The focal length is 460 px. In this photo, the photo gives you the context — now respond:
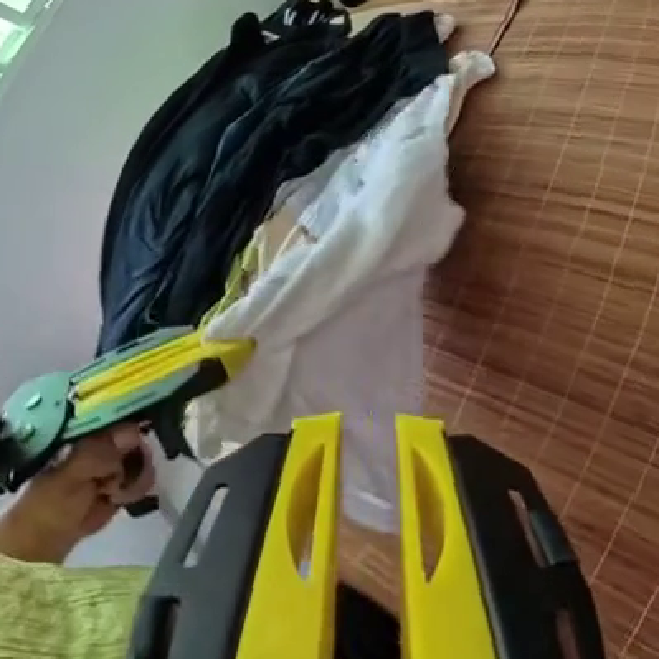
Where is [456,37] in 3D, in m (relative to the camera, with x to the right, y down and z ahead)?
(0.215, -0.553, 0.762)

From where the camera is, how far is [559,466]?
16.51 inches

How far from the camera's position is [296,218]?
0.760m

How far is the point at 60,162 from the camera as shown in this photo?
5.029ft

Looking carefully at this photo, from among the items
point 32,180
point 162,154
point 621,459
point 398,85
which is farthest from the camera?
point 32,180

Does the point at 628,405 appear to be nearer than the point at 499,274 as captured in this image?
Yes

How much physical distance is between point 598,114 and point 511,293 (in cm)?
29.0

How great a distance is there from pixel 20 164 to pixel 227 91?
102.9cm

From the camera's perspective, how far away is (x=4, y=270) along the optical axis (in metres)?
1.508

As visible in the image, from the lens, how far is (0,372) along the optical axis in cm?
159.4

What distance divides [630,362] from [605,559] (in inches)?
7.96

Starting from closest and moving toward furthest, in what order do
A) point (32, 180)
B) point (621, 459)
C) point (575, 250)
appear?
point (621, 459), point (575, 250), point (32, 180)

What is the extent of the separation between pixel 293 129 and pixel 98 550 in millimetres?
1320

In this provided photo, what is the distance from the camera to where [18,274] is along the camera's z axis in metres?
1.550

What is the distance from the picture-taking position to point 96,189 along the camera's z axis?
5.389 feet

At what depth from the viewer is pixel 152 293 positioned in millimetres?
929

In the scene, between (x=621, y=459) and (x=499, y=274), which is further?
(x=499, y=274)

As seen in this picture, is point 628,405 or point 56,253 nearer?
point 628,405

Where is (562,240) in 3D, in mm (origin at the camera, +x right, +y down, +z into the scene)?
(272, -117, 507)

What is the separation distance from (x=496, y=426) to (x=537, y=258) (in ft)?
0.690

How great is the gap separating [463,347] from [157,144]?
848 millimetres

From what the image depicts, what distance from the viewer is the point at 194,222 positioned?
878mm

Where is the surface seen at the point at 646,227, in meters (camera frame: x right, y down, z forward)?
(0.350, -0.134, 0.444)
